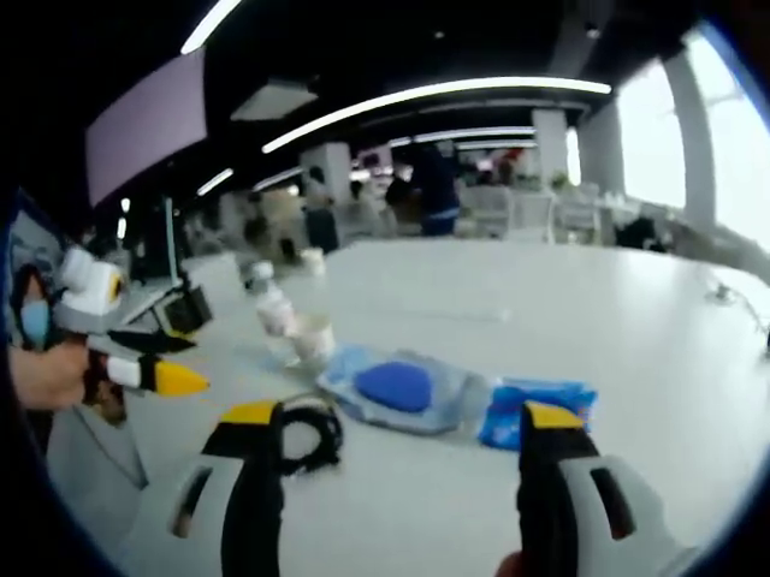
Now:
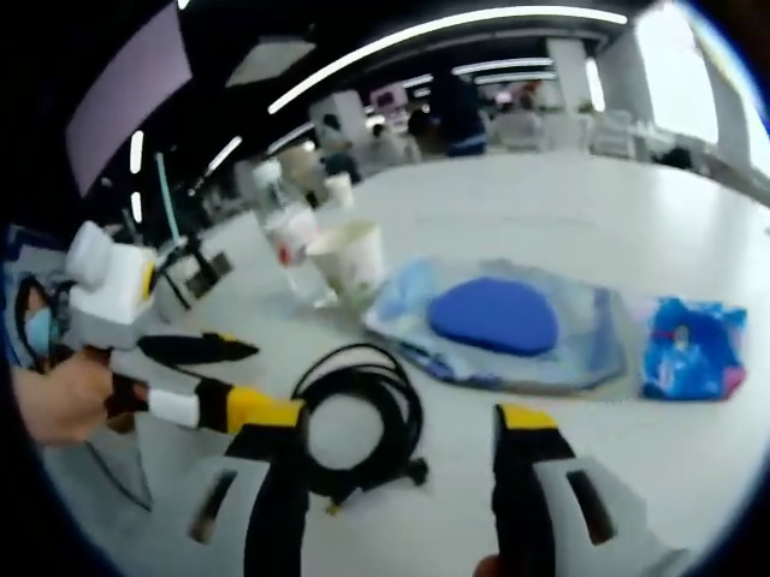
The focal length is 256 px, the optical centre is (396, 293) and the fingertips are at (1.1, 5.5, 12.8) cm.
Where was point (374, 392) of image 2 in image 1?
[317, 421]
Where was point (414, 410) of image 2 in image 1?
[338, 432]
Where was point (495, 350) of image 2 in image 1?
[389, 406]
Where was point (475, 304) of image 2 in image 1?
[385, 378]
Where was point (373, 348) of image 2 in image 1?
[319, 397]
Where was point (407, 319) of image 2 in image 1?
[343, 382]
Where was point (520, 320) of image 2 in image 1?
[408, 390]
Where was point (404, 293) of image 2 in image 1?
[344, 367]
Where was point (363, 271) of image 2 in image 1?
[320, 350]
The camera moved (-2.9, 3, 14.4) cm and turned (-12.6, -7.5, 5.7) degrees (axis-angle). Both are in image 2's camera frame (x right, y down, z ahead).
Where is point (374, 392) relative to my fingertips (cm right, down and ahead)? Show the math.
In image 1: (317, 421)
Lens distortion: too large to triangulate
Depth: about 17.2 cm
Right of the camera: about -1.6 cm
Down from the camera: about 7.1 cm
From the fingertips = (right, down, depth) - fingertips = (-1.6, 7.1, 17.2) - (1.1, 5.5, 12.8) = (-2.7, 1.6, 4.4) cm
Between the fingers? no
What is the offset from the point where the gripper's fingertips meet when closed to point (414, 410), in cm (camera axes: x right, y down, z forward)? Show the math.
In image 1: (338, 432)
Lens distortion: too large to triangulate
Depth: about 15.3 cm
Right of the camera: about 1.2 cm
Down from the camera: about 7.6 cm
From the fingertips = (right, down, depth) - fingertips = (1.2, 7.6, 15.3) - (1.1, 5.5, 12.8) = (0.1, 2.1, 2.5) cm
Between the fingers? no
